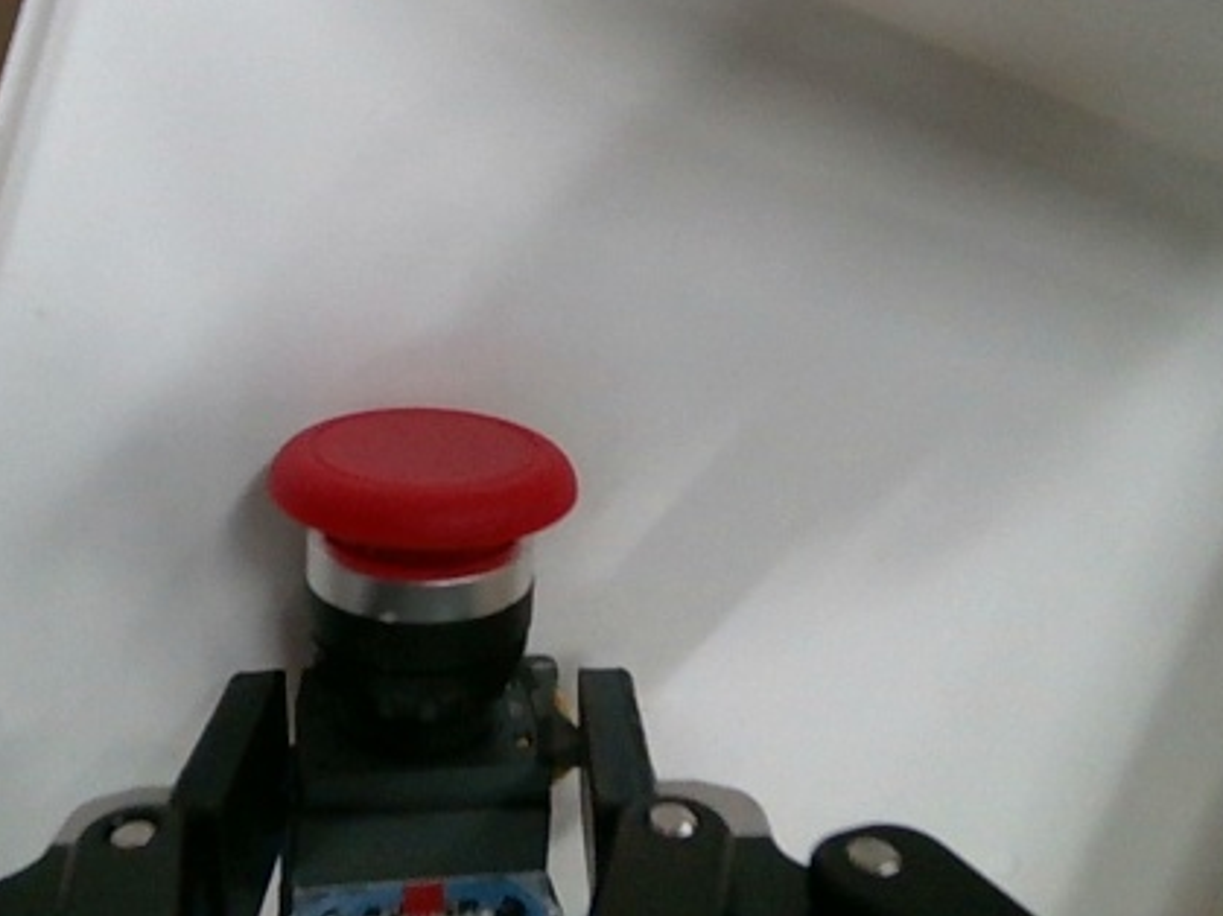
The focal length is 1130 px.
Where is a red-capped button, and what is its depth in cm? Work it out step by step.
Position in the image: (421, 494)
Endpoints: (272, 493), (576, 493)
Apparent span = 576 - 272 = 304 px
Actual span ≈ 3.8 cm
Depth = focal length · actual span / apparent span = 1130 · 3.8 / 304 = 14.1 cm
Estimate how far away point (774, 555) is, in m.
0.18
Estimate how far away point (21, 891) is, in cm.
11.3
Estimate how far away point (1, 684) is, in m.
0.15
